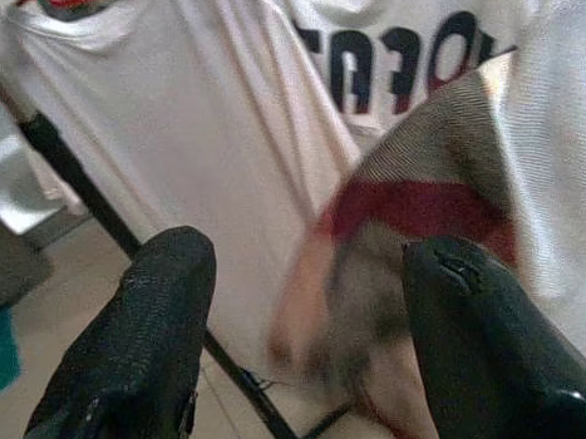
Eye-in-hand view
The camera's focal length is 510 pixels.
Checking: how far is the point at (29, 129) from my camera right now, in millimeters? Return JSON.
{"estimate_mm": 467}
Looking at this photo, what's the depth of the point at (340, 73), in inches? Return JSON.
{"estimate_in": 25.7}
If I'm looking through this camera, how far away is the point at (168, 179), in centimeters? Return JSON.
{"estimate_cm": 60.5}
